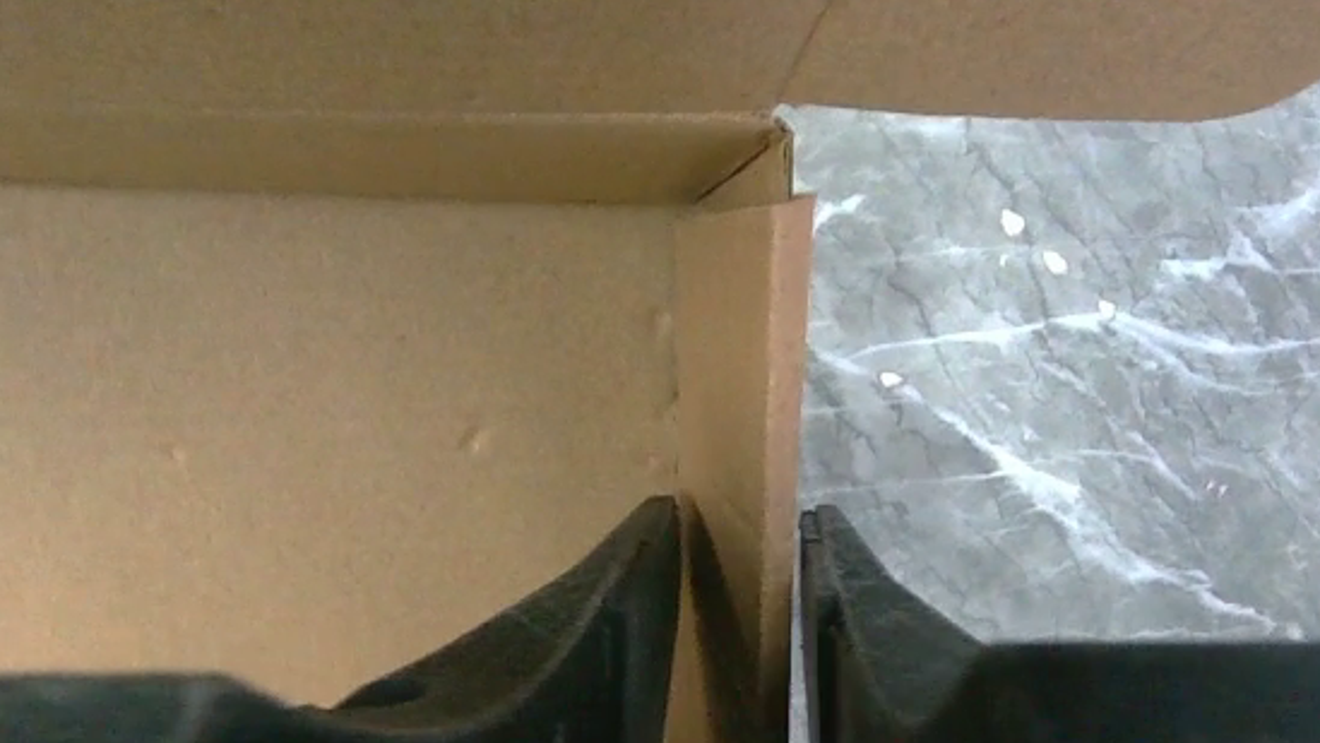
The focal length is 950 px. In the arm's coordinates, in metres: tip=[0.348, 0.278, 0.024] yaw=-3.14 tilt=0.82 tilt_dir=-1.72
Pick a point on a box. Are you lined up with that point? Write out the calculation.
Box: at (400, 224)
Going straight down, the gripper lands at: (758, 511)
Offset right in the picture ~ -0.057 m
Offset up in the picture ~ 0.045 m
Picture right, in the arm's axes = (cos(yaw), sin(yaw)) = (cos(-3.14), sin(-3.14)) = (-1.000, -0.002)
Picture up, in the arm's axes = (-sin(yaw), cos(yaw)) = (0.002, -1.000)
Move = offset right * picture right + offset up * picture up = -0.057 * (-1.000, -0.002) + 0.045 * (0.002, -1.000) = (0.057, -0.045) m
Target = tip + move = (0.348, 0.278) + (0.057, -0.045) = (0.405, 0.233) m
Length of the move = sqrt(0.057**2 + (-0.045)**2) = 0.073 m
Lined up (within 0.02 m)? 0.073 >= 0.02, so no
